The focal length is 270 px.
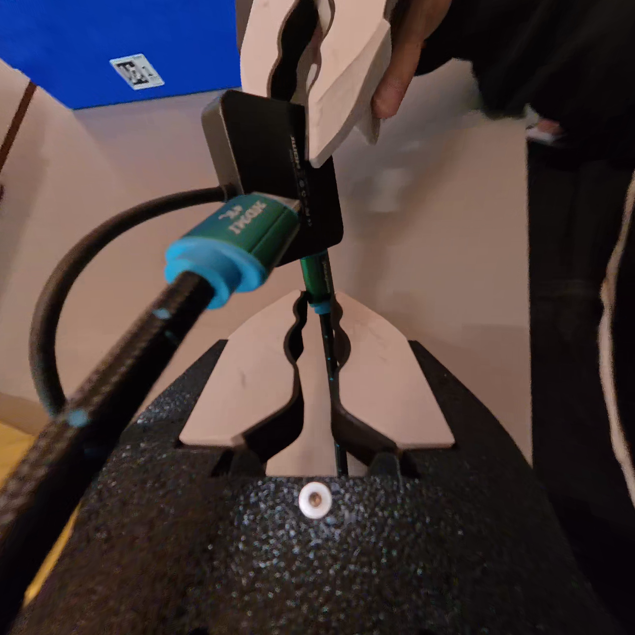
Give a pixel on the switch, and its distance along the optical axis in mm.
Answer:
(271, 154), 101 mm

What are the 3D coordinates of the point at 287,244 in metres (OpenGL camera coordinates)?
(-0.009, 0.022, -0.079)

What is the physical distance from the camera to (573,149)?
0.802 feet

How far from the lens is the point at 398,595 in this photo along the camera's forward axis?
0.039 metres

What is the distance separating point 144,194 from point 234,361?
0.949 ft

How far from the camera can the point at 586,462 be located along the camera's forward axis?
203mm

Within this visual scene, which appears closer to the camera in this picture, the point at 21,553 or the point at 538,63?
the point at 21,553

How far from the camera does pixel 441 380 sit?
7.9 cm

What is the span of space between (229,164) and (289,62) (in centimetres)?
7.5

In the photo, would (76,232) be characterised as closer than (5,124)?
Yes

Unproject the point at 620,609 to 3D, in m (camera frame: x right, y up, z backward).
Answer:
(0.222, -0.214, -0.195)

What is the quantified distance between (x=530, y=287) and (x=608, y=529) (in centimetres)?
19.0

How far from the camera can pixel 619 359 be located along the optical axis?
0.201 m

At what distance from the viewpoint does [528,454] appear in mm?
168

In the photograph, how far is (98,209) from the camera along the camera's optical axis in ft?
0.949

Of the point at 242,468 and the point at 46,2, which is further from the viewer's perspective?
the point at 46,2

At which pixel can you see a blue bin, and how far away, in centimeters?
(103,41), 25.0 centimeters

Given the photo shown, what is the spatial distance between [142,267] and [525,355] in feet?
1.086

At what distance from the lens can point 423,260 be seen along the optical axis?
20.9 centimetres
